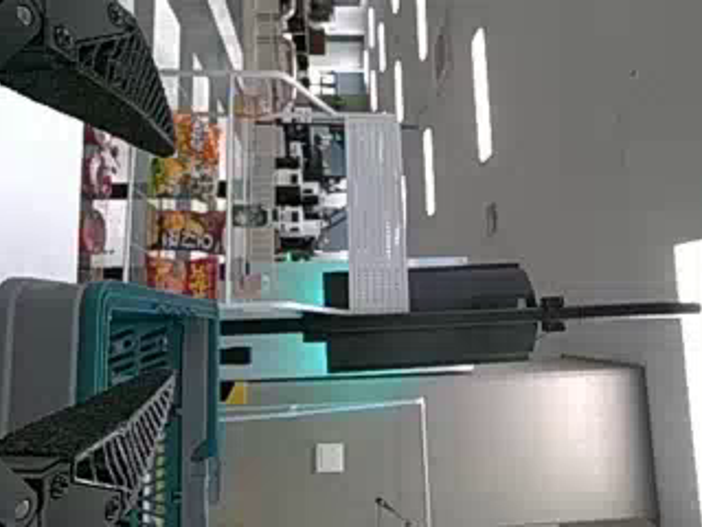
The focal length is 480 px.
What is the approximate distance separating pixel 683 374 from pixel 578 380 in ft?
1.43

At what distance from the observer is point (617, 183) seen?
8.496 ft

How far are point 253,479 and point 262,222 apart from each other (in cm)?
137.3

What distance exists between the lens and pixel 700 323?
1.88 m

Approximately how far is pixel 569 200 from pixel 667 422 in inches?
58.19

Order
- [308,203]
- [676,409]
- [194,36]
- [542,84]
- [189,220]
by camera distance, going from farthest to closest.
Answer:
[308,203] → [194,36] → [542,84] → [676,409] → [189,220]

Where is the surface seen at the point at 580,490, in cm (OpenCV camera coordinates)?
(108.1, 107.1, 221.0)

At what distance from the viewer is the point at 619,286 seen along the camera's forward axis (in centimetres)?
253.9

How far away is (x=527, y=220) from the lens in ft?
11.97

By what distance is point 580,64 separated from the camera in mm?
2995

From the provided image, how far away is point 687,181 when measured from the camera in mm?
2091

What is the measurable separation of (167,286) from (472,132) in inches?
163.85

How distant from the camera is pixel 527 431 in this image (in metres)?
2.23

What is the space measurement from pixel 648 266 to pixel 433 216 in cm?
392.7

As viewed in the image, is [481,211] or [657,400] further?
[481,211]

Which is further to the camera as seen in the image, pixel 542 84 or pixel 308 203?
pixel 308 203

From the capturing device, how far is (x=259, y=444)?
2.19 meters

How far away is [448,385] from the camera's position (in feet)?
7.37

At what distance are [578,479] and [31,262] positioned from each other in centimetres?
240.8

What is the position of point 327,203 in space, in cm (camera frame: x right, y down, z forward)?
(-29.4, -78.2, 616.2)

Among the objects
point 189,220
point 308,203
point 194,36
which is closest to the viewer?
point 189,220

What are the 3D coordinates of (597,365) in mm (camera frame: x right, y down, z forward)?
(1282, 530, 2436)

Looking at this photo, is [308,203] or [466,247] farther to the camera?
[308,203]
